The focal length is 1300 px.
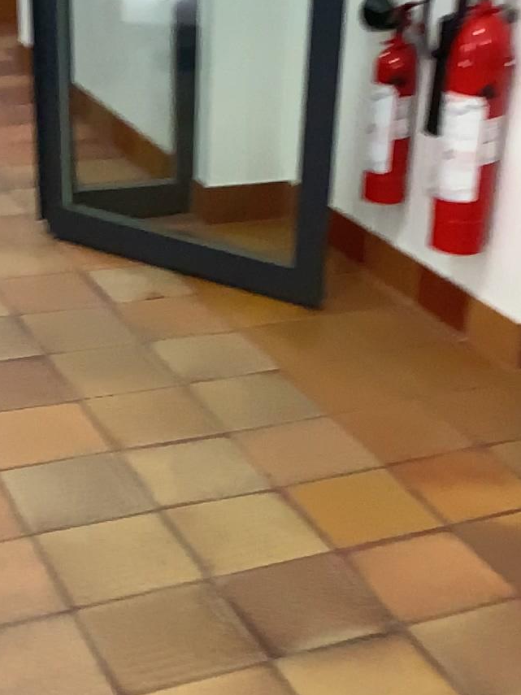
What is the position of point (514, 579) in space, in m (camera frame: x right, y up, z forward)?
(0.46, -0.42, 2.30)

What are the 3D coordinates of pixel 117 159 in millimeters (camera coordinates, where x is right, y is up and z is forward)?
(-463, 608, 4275)

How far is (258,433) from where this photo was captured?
2766 millimetres

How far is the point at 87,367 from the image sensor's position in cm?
303

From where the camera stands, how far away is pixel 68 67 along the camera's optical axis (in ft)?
15.8

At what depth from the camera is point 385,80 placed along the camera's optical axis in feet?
11.0

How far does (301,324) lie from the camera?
3.30 metres

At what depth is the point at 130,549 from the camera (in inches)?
91.7

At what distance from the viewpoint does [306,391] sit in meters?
2.96

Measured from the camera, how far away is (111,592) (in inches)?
87.0

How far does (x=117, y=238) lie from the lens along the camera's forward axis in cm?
374
